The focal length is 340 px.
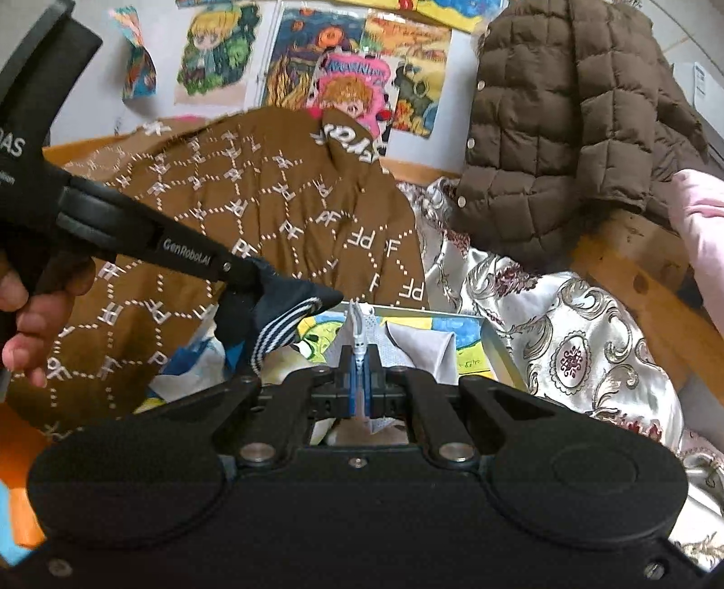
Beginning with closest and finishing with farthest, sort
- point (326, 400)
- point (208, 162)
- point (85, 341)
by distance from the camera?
point (326, 400), point (85, 341), point (208, 162)

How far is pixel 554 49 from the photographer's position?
1.285ft

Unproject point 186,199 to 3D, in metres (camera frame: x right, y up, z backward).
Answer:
(-0.237, 0.116, -0.385)

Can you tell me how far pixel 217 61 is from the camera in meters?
0.697

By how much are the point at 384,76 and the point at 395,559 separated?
36.82 inches

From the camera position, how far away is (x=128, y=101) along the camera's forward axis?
0.695 m

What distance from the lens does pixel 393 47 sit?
28.55 inches

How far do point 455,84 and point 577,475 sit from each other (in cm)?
95.6

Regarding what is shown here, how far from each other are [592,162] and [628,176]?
0.210 ft

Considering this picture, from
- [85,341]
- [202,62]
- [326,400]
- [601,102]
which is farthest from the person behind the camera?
[202,62]

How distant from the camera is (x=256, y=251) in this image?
366 mm

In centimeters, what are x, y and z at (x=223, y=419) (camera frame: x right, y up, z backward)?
(-3.2, -2.9, -6.6)

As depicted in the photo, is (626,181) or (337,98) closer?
(626,181)

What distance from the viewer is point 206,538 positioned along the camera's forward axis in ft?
0.120

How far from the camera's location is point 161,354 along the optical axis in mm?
305

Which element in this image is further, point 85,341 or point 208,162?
point 208,162

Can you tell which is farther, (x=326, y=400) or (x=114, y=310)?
(x=114, y=310)

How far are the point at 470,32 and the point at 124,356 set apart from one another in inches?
40.93

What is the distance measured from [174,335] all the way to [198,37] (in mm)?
860

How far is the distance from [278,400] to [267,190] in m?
0.396

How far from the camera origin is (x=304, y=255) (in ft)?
1.227

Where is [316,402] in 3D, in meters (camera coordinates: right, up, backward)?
(-0.015, -0.032, -0.092)

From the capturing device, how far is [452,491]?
0.160 ft
